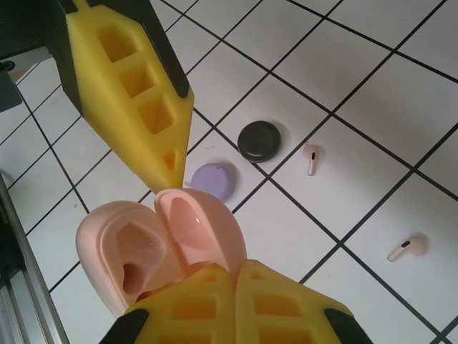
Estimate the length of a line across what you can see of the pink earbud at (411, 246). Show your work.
Actual size ~ 3.0 cm
Opposite edges: (393, 250), (427, 243)
Size in pixels = sqrt((427 - 393)**2 + (250 - 243)**2) = 35 px
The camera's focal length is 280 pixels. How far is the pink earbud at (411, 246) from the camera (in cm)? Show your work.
Depth = focal length * actual size / size in pixels = 280 * 3.0 / 35 = 24.0 cm
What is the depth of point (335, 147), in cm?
30.1
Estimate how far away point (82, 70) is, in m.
0.087
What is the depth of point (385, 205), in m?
0.267
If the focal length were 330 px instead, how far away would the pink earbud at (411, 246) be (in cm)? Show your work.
Depth = focal length * actual size / size in pixels = 330 * 3.0 / 35 = 28.3 cm
